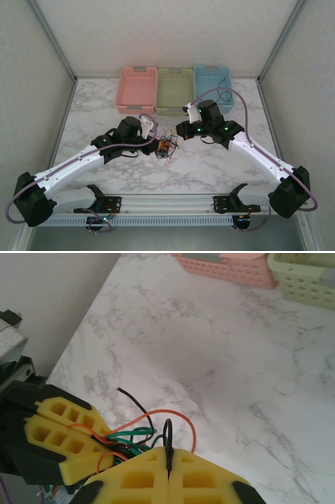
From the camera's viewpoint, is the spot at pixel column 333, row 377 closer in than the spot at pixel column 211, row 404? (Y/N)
Y
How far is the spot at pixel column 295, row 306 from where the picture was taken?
approximately 289 millimetres
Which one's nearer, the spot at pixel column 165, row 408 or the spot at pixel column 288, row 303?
the spot at pixel column 288, row 303
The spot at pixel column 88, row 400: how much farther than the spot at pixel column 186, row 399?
approximately 143 millimetres
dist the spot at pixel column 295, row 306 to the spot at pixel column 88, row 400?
approximately 442 millimetres
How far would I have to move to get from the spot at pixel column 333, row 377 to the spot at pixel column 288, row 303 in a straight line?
approximately 122 millimetres
